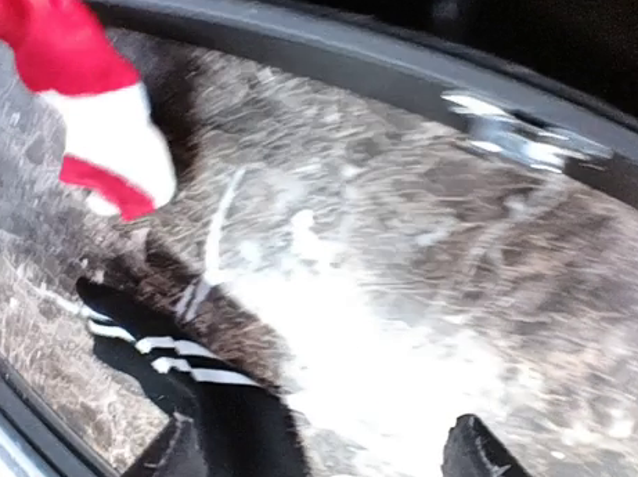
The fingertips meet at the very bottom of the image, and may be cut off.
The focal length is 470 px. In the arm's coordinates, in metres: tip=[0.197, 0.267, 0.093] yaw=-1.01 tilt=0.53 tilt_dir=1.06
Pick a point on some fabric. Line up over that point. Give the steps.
Fabric: at (249, 441)
Going straight down, the gripper lands at: (384, 373)
Gap right in the picture ≈ -0.051 m
Gap up in the picture ≈ -0.030 m
Picture right, in the arm's axes = (cos(yaw), sin(yaw)) = (cos(-1.01), sin(-1.01)) = (0.532, -0.847)
Picture up, in the arm's axes = (-sin(yaw), cos(yaw)) = (0.847, 0.532)
Move = gap right * picture right + gap up * picture up = -0.051 * (0.532, -0.847) + (-0.030) * (0.847, 0.532) = (-0.053, 0.027) m
New position = tip + move = (0.197, 0.267) + (-0.053, 0.027) = (0.144, 0.294) m
Length of the move = sqrt((-0.053)^2 + 0.027^2) = 0.059 m
Already lined up (within 0.02 m)? 0.059 >= 0.02, so no
